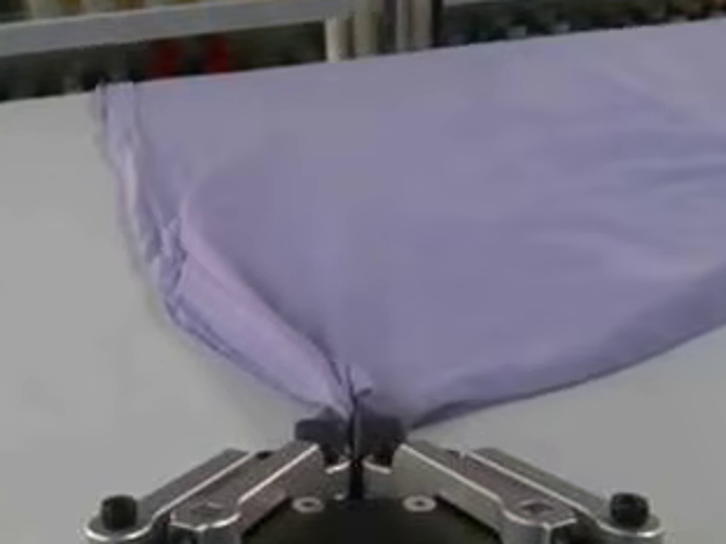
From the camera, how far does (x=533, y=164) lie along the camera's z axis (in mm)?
401

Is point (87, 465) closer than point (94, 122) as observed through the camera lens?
Yes

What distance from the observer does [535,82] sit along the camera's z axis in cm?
49.0

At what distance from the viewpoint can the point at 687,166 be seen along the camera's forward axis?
0.40 meters

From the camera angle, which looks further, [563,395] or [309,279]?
[309,279]

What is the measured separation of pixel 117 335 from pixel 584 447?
0.17m

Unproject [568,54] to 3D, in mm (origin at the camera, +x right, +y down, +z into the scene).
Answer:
(139, -148, 530)

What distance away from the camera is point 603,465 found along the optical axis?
24.1cm

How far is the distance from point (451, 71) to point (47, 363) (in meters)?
0.33

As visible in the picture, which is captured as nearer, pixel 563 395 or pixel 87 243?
pixel 563 395

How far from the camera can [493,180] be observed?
0.39m

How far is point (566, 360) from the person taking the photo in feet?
0.91

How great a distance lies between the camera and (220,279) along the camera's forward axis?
0.31 meters

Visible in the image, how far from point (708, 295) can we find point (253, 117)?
26.3cm

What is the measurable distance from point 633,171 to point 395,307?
16.4cm

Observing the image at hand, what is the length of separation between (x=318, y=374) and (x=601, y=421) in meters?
0.09

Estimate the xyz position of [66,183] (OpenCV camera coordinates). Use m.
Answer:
(-0.154, -0.046, 0.388)

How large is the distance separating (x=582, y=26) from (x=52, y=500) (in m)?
1.30

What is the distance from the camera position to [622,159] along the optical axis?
0.41 meters

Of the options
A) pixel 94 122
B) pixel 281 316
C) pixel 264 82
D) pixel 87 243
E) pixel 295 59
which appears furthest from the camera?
pixel 295 59

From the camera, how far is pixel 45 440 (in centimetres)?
24.4

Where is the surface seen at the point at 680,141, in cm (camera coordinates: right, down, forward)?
(16.8, -7.0, 42.1)

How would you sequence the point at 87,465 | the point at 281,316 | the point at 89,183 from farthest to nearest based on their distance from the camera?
the point at 89,183 → the point at 281,316 → the point at 87,465
